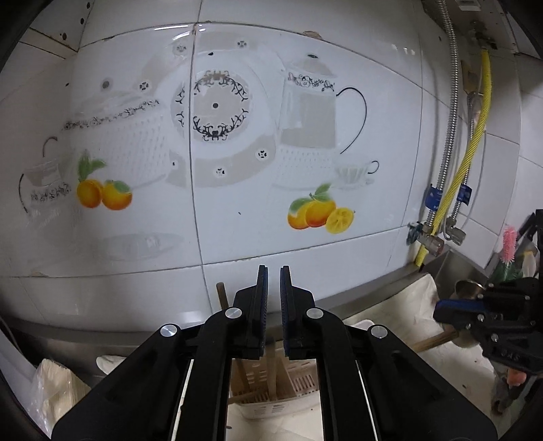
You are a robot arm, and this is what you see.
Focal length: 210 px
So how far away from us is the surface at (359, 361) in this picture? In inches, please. 2.4 in
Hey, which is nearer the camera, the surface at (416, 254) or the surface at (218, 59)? The surface at (218, 59)
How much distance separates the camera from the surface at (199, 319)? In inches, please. 9.9 in
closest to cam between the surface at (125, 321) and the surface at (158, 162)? The surface at (158, 162)
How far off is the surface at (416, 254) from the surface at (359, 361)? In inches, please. 18.2 in
